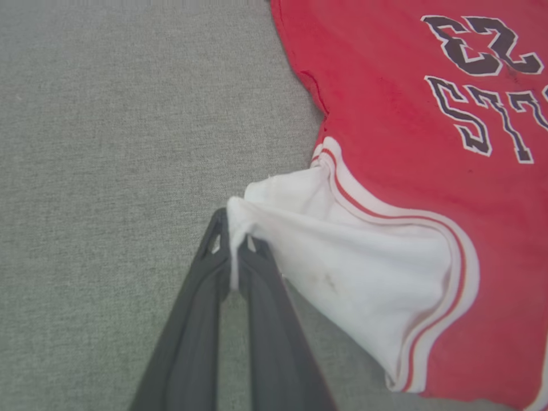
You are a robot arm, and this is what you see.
quick q: the point at x=248, y=172 under 310 mm from the cam?

yes

Ranking the point at x=193, y=73 and the point at x=63, y=309 by distance from the camera, which comes out farther?

the point at x=193, y=73

Find the depth of the point at x=120, y=256.

137 mm

What distance is the point at x=425, y=112 from the camera at?

200 mm

Which one is less deep in the scene, the point at x=44, y=313 or the point at x=466, y=224?

the point at x=44, y=313

Estimate the real-world distance between the point at x=425, y=112 and the point at x=466, y=224.

84 mm

